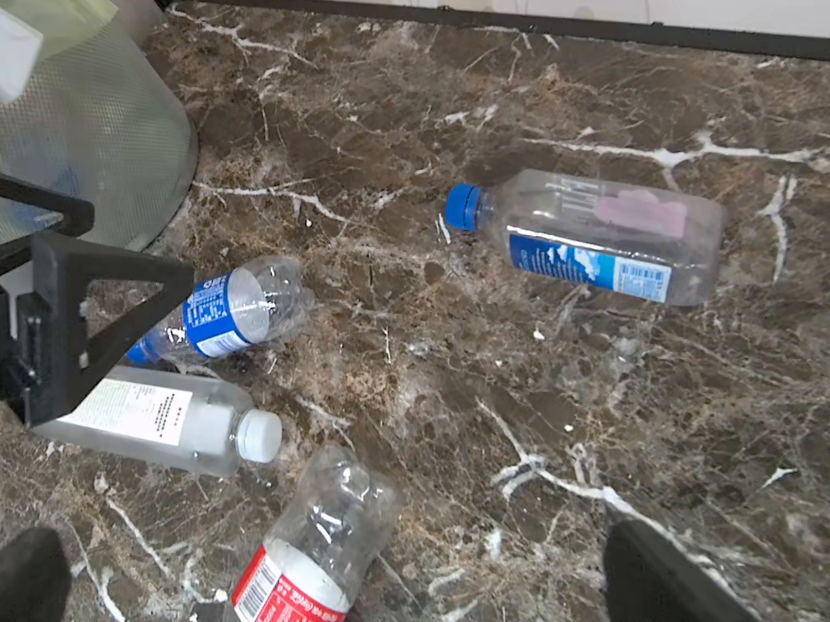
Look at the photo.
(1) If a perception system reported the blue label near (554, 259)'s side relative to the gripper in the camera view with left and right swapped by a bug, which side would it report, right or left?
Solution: left
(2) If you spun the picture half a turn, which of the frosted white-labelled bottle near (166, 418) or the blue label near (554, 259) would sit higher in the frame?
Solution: the frosted white-labelled bottle
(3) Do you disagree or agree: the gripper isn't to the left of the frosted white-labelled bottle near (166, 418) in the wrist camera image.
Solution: agree
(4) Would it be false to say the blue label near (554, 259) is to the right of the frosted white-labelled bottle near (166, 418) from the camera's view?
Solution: no
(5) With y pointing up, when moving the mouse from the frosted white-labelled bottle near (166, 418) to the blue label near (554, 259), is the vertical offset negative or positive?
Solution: positive
